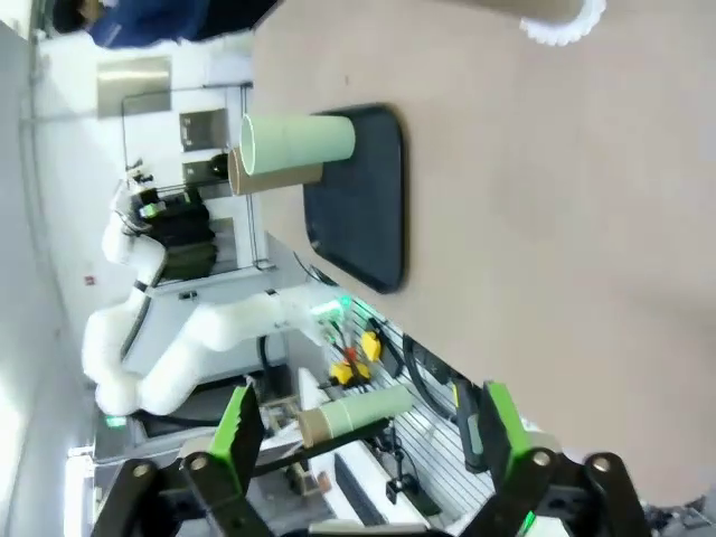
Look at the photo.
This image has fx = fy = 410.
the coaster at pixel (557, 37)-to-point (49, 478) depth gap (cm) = 180.2
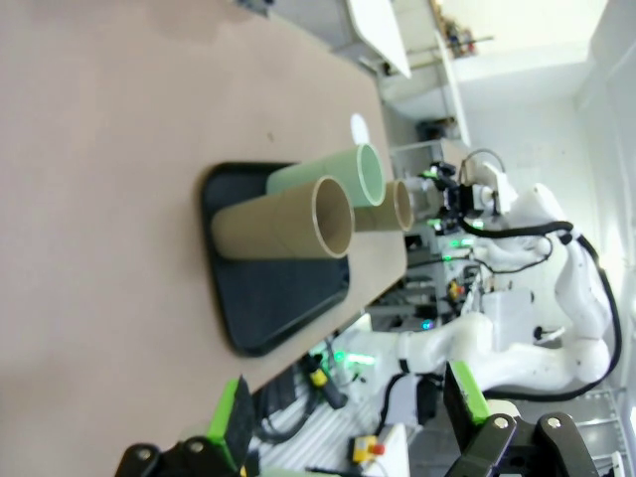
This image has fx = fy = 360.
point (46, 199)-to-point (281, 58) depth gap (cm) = 34.5
